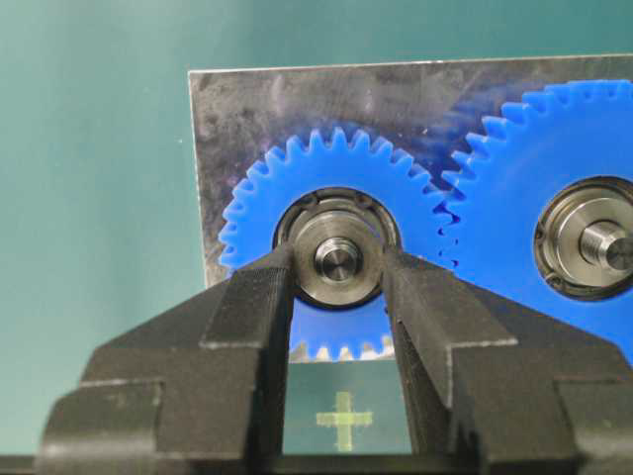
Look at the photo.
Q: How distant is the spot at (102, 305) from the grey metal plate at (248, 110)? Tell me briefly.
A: approx 9.9cm
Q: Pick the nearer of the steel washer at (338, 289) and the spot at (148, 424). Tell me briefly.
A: Looks like the spot at (148, 424).
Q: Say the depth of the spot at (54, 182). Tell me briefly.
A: The depth is 23.6cm.
